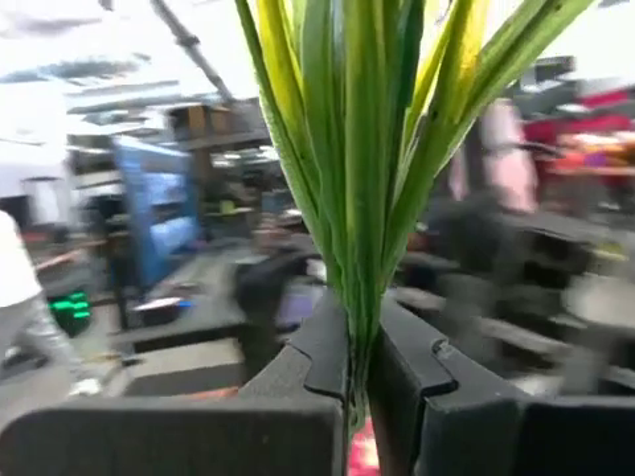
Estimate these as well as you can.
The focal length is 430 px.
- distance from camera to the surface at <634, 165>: 332.4cm
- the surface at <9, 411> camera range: 273.5cm
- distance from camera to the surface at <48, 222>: 451.0cm
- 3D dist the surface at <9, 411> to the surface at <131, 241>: 252.0cm
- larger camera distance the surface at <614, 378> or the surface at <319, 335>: the surface at <614, 378>
